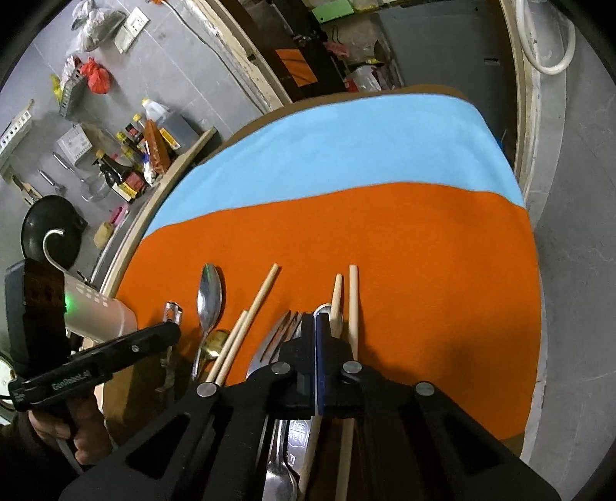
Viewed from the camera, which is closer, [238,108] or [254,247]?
[254,247]

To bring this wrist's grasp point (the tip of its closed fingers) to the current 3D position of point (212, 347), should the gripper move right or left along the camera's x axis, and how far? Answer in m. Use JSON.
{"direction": "left", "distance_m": 0.066}

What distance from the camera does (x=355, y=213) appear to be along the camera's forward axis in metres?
0.145

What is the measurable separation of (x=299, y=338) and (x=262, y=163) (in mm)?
194

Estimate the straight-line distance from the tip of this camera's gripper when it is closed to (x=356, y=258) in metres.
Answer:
0.045

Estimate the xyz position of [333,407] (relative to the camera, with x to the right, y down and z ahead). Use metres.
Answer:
(0.007, 0.046, 0.063)

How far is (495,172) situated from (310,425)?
0.186 meters

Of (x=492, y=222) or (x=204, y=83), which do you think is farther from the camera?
(x=204, y=83)

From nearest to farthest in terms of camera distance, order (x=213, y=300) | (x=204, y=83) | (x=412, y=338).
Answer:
1. (x=412, y=338)
2. (x=213, y=300)
3. (x=204, y=83)

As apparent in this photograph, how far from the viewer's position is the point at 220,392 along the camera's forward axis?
0.063 meters

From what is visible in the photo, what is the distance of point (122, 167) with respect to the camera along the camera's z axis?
2.012 ft

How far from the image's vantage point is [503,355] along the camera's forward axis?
0.072 meters

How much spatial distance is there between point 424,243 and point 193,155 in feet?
2.228

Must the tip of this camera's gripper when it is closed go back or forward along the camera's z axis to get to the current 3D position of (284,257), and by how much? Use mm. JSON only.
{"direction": "forward", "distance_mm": 25}

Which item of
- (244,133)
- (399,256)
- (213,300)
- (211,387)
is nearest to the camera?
(211,387)

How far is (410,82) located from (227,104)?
0.662 meters

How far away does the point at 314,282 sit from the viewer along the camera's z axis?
0.442ft

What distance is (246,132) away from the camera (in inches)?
12.20

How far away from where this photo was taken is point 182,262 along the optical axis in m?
0.214

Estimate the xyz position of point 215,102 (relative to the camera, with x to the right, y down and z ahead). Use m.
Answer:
(-0.282, -0.469, 0.553)

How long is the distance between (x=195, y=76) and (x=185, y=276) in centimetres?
64.4

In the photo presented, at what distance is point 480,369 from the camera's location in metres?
0.074

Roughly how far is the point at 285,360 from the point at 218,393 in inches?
1.16

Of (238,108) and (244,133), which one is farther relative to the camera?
(238,108)

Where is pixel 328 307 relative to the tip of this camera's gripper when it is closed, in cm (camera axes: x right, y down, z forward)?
(0.9, -1.2, -0.7)

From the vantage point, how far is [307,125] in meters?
0.227

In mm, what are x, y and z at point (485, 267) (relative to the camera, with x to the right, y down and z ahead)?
(87, 4, 95)
